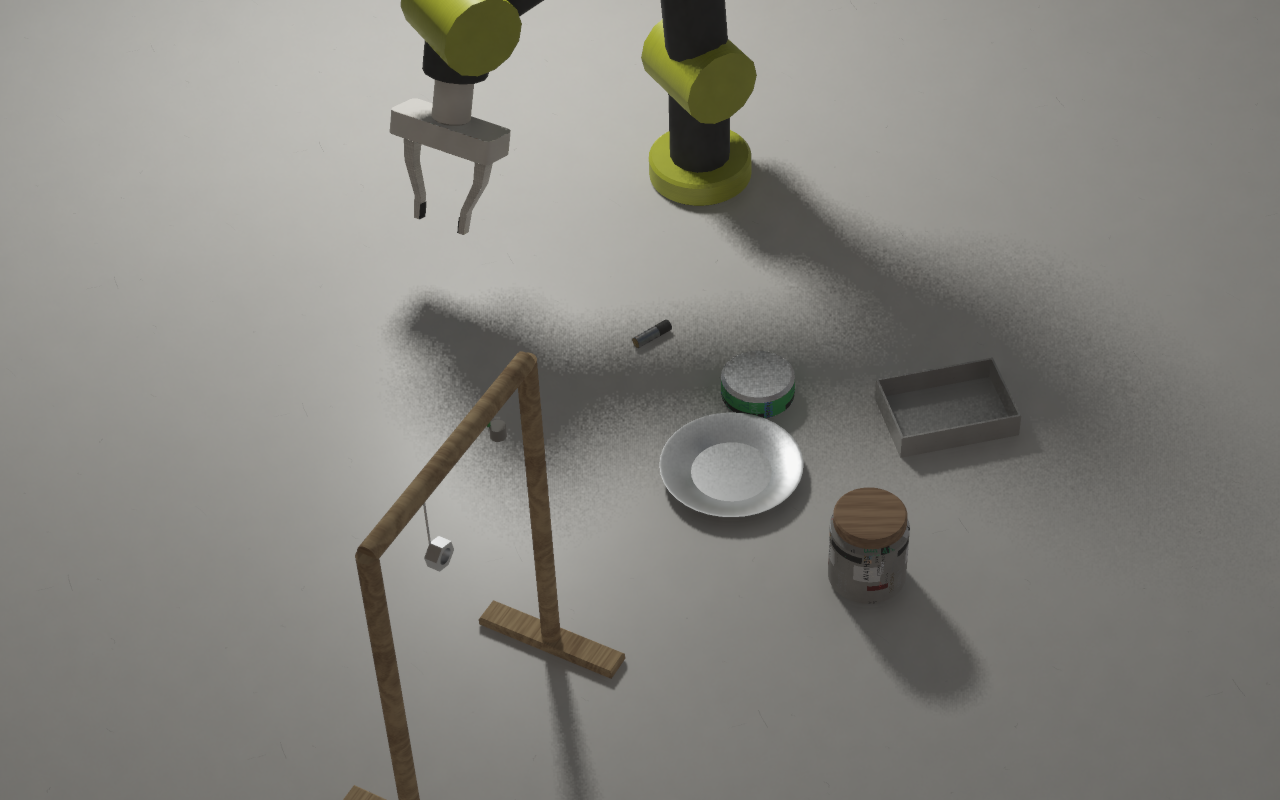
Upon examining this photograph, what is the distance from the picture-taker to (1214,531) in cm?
250.1

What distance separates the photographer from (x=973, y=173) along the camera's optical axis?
115.82 inches

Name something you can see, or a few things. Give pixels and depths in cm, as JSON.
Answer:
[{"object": "can", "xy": [758, 384], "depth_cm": 263.3}, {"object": "nut", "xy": [439, 553], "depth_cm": 206.6}]

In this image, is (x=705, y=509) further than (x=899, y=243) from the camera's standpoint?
No

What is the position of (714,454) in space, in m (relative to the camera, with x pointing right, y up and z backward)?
(0.084, -0.061, -2.600)

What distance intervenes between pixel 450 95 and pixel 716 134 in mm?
377

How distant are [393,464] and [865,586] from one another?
0.564 meters

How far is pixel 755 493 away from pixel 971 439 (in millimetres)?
256

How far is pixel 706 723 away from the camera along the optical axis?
2.340 metres

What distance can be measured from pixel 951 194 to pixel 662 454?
58.9cm

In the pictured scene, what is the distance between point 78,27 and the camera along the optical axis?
3.227m

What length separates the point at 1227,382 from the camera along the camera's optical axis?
2662 millimetres

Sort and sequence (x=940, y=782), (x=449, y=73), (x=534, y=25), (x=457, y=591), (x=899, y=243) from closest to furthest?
(x=940, y=782)
(x=457, y=591)
(x=449, y=73)
(x=899, y=243)
(x=534, y=25)

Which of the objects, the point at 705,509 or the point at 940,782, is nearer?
the point at 940,782

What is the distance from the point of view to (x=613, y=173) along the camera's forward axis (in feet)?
9.724

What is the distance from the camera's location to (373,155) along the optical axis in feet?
9.858

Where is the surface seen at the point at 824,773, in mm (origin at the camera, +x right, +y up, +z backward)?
(183, -371, -2292)

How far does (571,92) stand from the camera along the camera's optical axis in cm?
308.7
